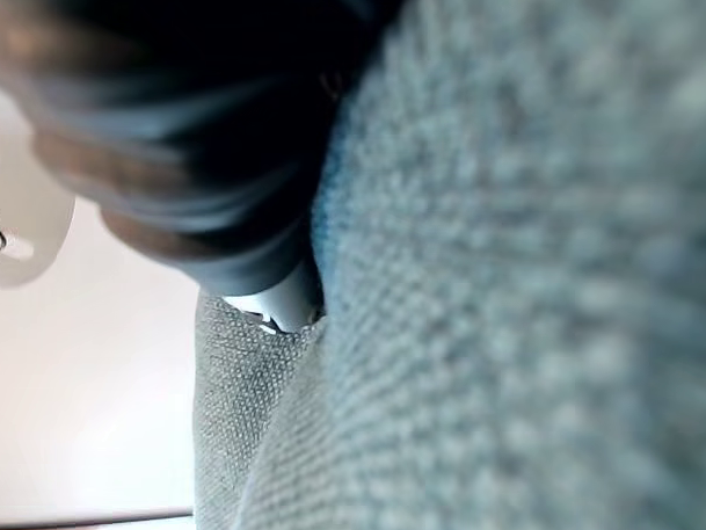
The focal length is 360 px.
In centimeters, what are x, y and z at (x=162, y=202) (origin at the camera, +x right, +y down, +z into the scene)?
(-3.5, -1.2, 6.7)

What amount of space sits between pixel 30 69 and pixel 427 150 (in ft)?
0.177

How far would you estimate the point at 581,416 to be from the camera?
4.2cm

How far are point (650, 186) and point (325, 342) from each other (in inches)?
2.60

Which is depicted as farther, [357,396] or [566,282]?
[357,396]

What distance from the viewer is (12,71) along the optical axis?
0.155 ft

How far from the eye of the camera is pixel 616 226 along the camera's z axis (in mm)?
41

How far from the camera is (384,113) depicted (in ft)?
0.208

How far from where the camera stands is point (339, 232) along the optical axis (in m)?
0.077

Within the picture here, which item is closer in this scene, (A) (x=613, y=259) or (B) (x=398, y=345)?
(A) (x=613, y=259)

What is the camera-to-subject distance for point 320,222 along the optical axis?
0.273ft

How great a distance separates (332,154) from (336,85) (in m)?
0.013

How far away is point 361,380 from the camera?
6.8 centimetres

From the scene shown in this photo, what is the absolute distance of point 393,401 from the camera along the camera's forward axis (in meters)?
0.061

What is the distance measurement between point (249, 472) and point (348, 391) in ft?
0.202

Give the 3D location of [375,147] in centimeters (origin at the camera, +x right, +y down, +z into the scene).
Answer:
(0.4, -2.1, 6.6)

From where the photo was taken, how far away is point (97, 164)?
0.063 m

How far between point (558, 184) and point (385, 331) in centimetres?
3.4

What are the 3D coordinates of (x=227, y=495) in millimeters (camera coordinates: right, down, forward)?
(-45, 82, 126)
